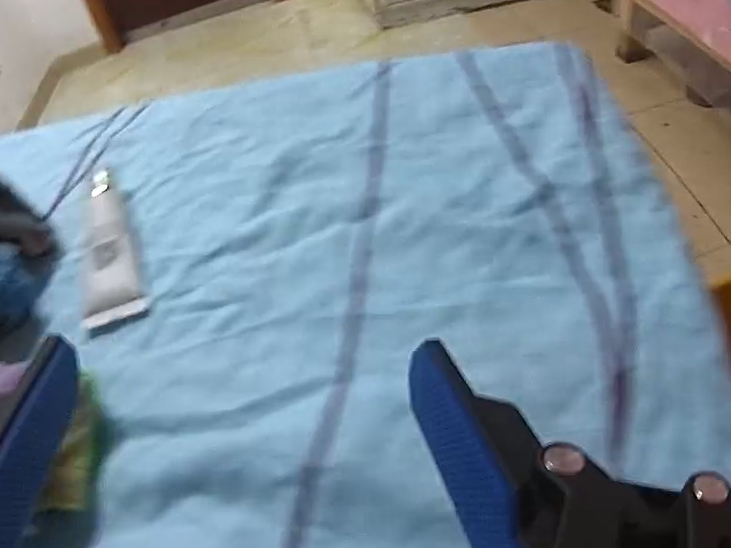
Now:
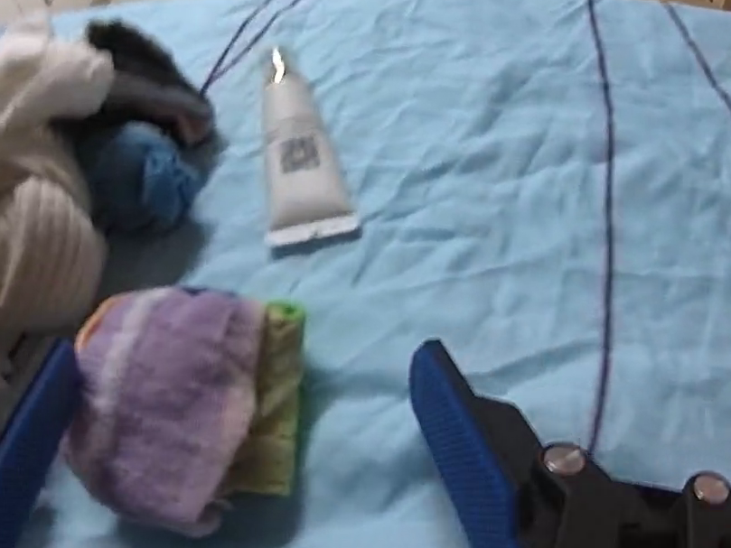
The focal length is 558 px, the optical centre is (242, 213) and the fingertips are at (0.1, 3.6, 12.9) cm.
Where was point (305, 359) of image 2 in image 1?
[99, 411]
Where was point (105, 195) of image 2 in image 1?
out of view
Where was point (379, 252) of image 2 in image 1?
[163, 324]
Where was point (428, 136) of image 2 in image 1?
[213, 225]
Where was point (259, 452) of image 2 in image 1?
[58, 479]
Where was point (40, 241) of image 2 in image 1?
out of view
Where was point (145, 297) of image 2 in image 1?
out of view
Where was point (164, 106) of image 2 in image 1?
[10, 228]
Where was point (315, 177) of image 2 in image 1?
[117, 272]
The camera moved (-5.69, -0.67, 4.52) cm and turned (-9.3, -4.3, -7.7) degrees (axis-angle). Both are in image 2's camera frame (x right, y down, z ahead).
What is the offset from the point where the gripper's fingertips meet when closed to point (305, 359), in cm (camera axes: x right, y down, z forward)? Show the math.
In image 1: (99, 411)
Lens distortion: too large to triangulate
Estimated depth ≈ 14.3 cm
Right of the camera ≈ 1.7 cm
Down from the camera ≈ 3.9 cm
Offset = (right, down, depth) − fingertips = (1.7, 3.9, 14.3) − (0.1, 3.6, 12.9) = (1.6, 0.3, 1.4) cm
If I closed now, would that point be between the fingertips? maybe
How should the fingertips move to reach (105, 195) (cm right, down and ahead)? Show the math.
In image 1: out of view, so can't triangulate
Estimated depth ≈ 17.3 cm
Right of the camera ≈ -4.4 cm
Down from the camera ≈ -0.6 cm
Offset = (right, down, depth) − fingertips = (-4.4, -0.6, 17.3) − (0.1, 3.6, 12.9) = (-4.5, -4.2, 4.4) cm
If I closed now, would that point be between the fingertips? no
